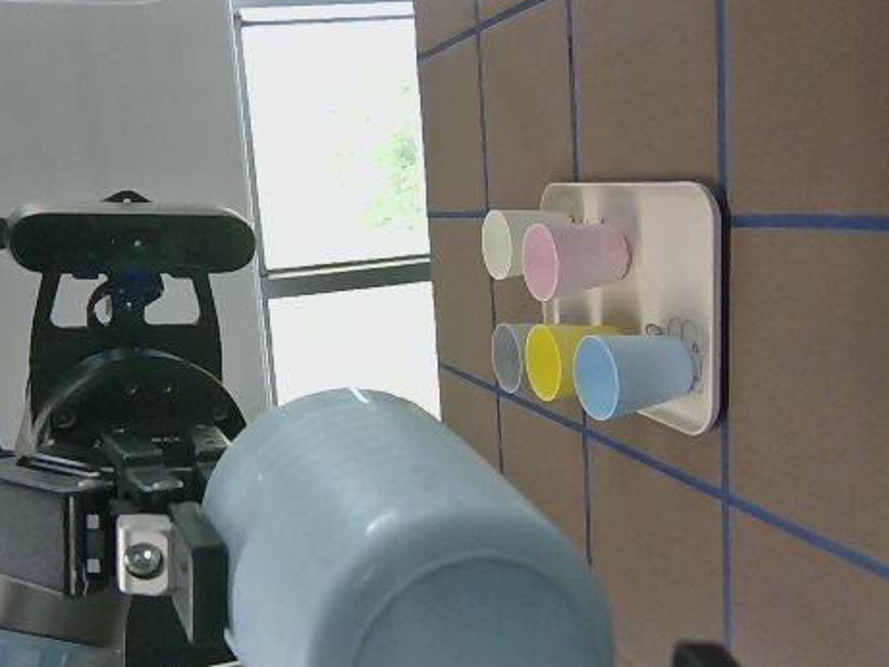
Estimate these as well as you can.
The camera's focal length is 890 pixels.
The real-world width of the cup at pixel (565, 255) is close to 0.064 m.
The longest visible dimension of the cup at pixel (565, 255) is 0.100 m.
